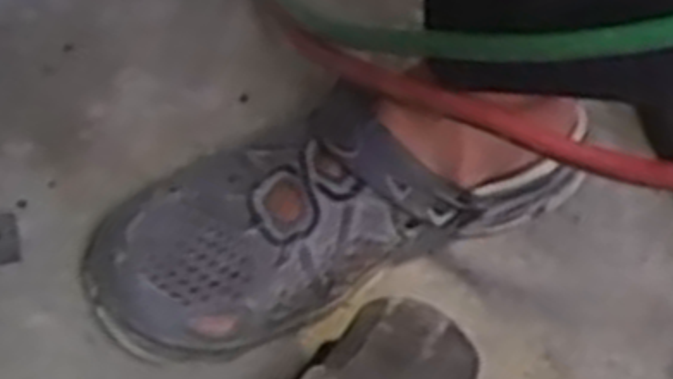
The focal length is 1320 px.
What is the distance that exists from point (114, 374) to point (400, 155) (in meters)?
0.17

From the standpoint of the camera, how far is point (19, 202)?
0.68 meters

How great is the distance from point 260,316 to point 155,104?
0.17 metres

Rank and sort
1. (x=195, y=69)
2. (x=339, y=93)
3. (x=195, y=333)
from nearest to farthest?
(x=195, y=333) → (x=339, y=93) → (x=195, y=69)

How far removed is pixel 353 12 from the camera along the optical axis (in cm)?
78.5

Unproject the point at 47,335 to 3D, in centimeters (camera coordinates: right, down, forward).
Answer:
(-13.7, 6.9, 61.6)

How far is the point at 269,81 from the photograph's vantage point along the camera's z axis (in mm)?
744

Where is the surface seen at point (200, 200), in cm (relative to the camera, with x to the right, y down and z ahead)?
(-6.5, 0.5, 63.1)

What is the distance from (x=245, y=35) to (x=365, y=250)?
205 mm

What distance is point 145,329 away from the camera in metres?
0.60

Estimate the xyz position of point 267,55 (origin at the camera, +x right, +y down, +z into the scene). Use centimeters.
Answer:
(-3.9, -7.6, 75.4)

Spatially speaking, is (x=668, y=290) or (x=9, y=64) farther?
(x=9, y=64)

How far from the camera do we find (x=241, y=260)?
605 millimetres

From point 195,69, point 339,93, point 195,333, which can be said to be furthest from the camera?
point 195,69

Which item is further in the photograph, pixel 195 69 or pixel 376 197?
pixel 195 69

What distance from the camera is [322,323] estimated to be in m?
0.63

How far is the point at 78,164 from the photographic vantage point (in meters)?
0.70

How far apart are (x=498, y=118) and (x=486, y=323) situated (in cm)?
11.2

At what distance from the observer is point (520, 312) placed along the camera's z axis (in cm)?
63.8

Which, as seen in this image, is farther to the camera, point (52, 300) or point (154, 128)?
point (154, 128)

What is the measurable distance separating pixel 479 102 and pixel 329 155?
0.268 feet

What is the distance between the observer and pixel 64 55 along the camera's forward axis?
2.469 feet

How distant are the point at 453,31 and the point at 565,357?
6.39 inches
